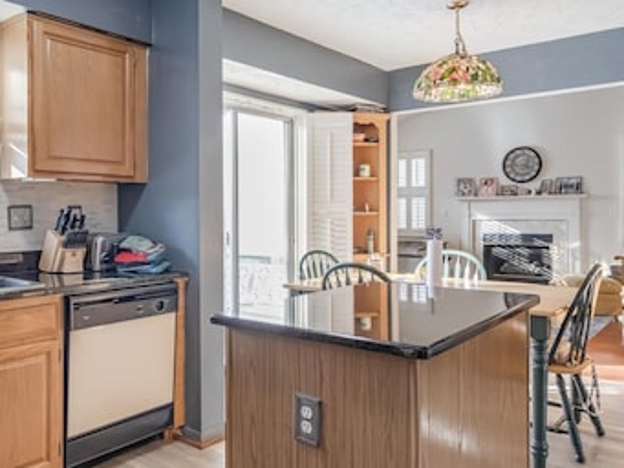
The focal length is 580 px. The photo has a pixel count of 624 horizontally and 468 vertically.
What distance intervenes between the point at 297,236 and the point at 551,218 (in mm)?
4683

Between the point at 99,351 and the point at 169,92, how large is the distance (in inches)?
55.7

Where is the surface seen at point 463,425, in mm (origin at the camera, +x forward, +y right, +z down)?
(1521, 387, 493)

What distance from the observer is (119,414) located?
2687 mm

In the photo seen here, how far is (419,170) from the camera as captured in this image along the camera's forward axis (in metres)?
9.23

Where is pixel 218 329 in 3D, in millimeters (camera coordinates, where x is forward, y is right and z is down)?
(3123, -516, 524)

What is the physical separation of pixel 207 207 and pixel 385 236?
2479 mm

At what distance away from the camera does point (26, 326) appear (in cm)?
227

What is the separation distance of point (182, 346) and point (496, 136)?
6.92 m

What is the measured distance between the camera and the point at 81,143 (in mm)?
2844

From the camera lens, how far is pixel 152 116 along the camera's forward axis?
3.16 m

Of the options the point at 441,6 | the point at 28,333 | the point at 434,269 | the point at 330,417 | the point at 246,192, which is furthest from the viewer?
the point at 246,192

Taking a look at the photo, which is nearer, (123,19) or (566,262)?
(123,19)

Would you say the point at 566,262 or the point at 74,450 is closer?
the point at 74,450

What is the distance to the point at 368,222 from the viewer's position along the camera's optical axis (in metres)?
5.20

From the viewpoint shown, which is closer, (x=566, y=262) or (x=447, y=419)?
(x=447, y=419)

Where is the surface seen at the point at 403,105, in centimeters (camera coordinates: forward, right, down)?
(514, 79, -114)

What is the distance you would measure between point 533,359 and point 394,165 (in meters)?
2.82

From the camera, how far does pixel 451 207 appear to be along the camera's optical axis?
8.94 meters

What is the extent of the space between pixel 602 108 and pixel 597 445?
6.05 m

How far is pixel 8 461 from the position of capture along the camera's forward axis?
87.4 inches

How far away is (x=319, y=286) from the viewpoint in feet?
11.5

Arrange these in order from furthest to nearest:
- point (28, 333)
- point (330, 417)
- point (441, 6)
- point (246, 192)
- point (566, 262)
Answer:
point (566, 262) > point (246, 192) > point (441, 6) > point (28, 333) > point (330, 417)
